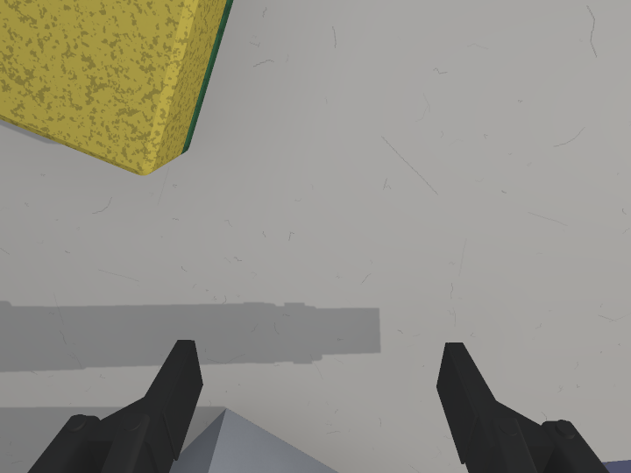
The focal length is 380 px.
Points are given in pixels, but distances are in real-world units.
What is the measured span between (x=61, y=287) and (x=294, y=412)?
4.34 inches

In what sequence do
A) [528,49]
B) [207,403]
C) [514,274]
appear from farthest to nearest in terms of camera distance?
1. [207,403]
2. [514,274]
3. [528,49]

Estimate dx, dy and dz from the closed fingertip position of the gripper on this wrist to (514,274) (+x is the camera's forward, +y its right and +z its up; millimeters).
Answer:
(6, 73, 32)

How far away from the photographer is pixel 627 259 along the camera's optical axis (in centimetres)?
14.0

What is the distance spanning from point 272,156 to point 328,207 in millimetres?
26

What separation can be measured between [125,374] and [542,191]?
0.593ft

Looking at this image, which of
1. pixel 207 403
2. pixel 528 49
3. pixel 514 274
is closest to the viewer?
pixel 528 49

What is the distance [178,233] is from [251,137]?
0.148 feet

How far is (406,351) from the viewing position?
15.9 centimetres

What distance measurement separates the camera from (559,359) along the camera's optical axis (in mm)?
159

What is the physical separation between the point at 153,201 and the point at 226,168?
2.9 cm

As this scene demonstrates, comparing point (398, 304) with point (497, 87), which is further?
point (398, 304)

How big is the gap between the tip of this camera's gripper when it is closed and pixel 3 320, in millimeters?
131

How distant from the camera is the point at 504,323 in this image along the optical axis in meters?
0.152

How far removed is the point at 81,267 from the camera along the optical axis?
14.5 centimetres

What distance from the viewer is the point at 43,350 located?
0.162 meters

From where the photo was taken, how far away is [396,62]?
4.53 inches

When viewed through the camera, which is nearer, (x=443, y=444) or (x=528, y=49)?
(x=528, y=49)

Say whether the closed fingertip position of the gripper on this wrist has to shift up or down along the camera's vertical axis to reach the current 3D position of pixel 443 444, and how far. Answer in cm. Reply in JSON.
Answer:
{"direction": "down", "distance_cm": 5.2}

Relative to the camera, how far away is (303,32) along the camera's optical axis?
0.112 metres

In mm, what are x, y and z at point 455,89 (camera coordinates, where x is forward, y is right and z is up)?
(118, 43, 45)

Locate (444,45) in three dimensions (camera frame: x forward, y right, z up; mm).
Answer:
(113, 38, 56)

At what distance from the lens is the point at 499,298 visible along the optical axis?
0.148 m

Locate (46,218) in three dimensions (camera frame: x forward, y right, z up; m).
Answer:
(0.137, -0.097, 0.006)

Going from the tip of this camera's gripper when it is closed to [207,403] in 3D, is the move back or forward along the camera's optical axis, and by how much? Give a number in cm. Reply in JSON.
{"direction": "forward", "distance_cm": 3.5}
